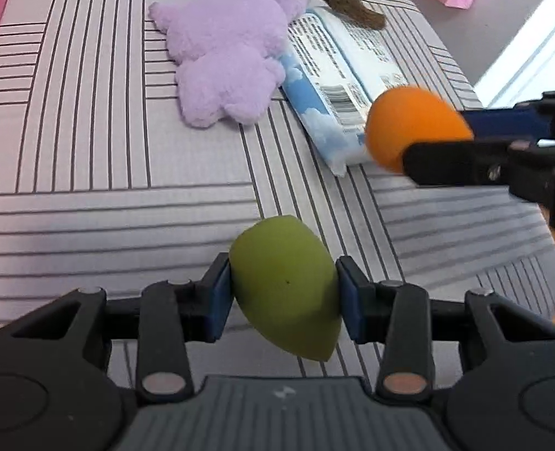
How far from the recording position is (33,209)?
177 mm

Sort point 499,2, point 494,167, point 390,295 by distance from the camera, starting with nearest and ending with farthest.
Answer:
point 390,295 → point 494,167 → point 499,2

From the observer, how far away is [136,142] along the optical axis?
0.21 metres

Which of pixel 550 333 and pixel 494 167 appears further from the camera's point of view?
pixel 494 167

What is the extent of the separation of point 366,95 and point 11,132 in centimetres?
21.9

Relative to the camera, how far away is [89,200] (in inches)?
7.47

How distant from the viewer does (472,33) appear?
2.639ft

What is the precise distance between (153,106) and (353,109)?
0.12 metres

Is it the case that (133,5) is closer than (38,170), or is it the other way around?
(38,170)

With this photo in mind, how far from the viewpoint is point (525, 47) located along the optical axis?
72.1cm

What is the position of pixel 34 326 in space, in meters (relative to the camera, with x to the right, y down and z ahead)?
(-0.052, 0.024, 0.077)

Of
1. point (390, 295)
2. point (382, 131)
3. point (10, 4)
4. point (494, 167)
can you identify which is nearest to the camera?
point (390, 295)

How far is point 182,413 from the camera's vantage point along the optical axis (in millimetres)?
55

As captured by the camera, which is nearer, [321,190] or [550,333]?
[550,333]

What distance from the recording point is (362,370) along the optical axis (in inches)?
7.56

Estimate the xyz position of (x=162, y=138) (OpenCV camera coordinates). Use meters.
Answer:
(-0.064, -0.047, 0.217)

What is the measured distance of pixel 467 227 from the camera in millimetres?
254

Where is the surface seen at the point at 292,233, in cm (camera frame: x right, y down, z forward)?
(0.5, 0.3, 14.5)

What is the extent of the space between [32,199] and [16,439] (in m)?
0.17

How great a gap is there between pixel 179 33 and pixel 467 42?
0.85 meters

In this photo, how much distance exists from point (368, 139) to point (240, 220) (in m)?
0.08

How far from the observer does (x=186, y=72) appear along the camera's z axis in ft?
0.71

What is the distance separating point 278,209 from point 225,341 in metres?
0.08
